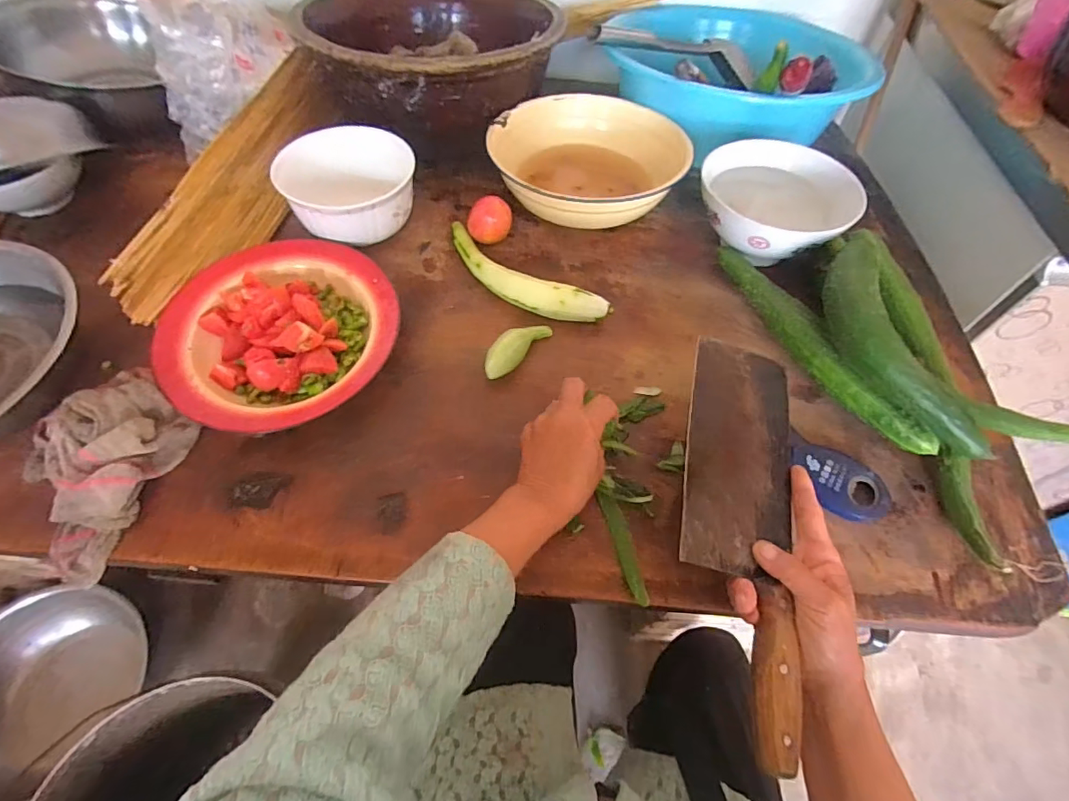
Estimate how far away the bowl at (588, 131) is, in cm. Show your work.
Endpoints: (487, 155), (693, 155)
Physical span ≈ 27.4 cm
Apparent span = 693 - 487 = 206 px
Focal length ≈ 500 px
Distance from the camera = focal length × physical span / apparent span = 500 × 27.4 / 206 = 66.5 cm
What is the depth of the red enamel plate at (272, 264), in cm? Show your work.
Endpoints: (152, 337), (397, 335)
Physical span ≈ 25.7 cm
Apparent span = √((397 - 152)² + (337 - 335)²) = 245 px
Distance from the camera = focal length × physical span / apparent span = 500 × 25.7 / 245 = 52.4 cm
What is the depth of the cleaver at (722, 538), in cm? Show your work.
Endpoints: (746, 349), (765, 770)
Physical span ≈ 33.0 cm
Apparent span = √((765 - 746)² + (770 - 349)²) = 421 px
Distance from the camera = focal length × physical span / apparent span = 500 × 33.0 / 421 = 39.2 cm
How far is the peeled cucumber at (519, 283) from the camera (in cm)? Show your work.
Endpoints: (451, 234), (606, 316)
Physical span ≈ 19.9 cm
Apparent span = √((606 - 451)² + (316 - 234)²) = 175 px
Distance from the camera = focal length × physical span / apparent span = 500 × 19.9 / 175 = 56.9 cm
